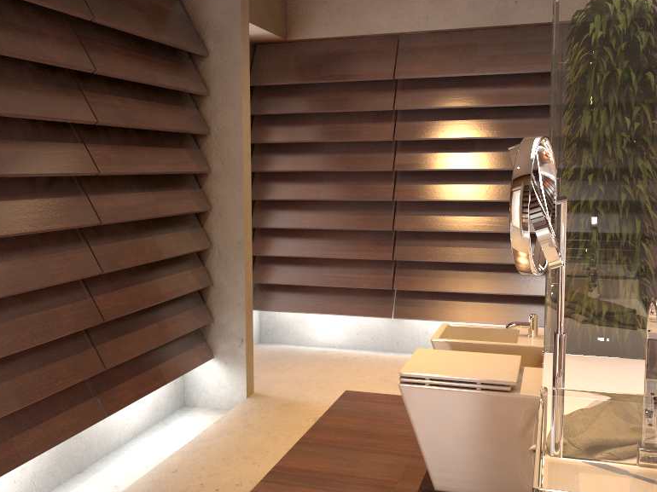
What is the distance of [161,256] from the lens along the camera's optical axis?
3.29m

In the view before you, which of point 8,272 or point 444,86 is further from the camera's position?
point 444,86

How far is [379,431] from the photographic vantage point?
11.0ft

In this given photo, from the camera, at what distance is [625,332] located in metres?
2.20

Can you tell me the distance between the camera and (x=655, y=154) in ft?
6.99

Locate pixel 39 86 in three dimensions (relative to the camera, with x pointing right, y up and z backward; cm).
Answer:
(-99, 55, -255)

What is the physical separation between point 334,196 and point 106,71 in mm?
2287

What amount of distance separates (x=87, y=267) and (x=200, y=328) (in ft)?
3.80

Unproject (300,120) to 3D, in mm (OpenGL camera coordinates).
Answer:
(-185, 830, -5002)

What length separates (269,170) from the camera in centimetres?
503

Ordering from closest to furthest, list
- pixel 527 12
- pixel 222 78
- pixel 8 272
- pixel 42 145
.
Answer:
pixel 8 272 → pixel 42 145 → pixel 222 78 → pixel 527 12

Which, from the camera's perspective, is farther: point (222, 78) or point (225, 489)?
point (222, 78)

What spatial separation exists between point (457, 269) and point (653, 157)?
270 cm

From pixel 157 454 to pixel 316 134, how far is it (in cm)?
244

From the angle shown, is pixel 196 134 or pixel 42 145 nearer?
pixel 42 145

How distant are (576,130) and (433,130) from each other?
8.42 ft

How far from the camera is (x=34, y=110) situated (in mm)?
2453

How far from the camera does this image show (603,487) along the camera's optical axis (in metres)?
1.11

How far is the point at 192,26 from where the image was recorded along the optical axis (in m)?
3.68

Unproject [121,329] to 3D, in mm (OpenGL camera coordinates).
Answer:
(-858, -347, -3097)

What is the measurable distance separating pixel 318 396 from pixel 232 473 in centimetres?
105

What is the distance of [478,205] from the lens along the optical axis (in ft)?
15.6

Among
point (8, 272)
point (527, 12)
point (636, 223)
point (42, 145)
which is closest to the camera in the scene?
point (636, 223)
